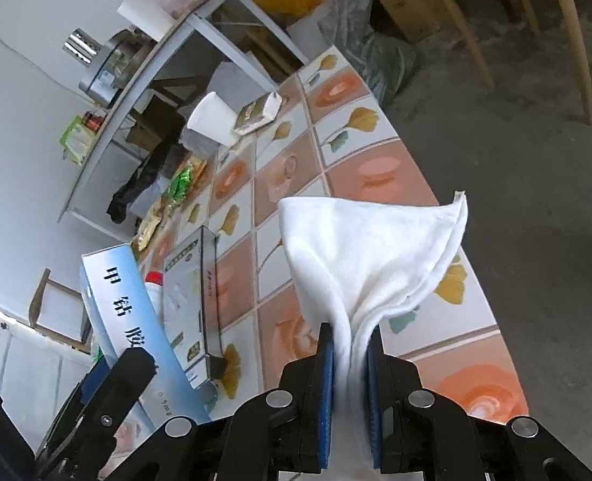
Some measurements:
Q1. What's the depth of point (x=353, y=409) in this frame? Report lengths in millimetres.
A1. 96 mm

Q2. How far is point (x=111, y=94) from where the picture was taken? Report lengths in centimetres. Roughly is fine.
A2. 100 cm

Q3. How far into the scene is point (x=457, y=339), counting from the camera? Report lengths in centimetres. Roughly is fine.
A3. 16 cm

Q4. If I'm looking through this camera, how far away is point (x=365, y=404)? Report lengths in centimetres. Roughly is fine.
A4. 9 cm

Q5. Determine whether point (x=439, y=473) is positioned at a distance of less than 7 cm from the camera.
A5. yes

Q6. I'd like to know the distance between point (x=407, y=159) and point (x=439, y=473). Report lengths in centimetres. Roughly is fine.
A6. 25 cm

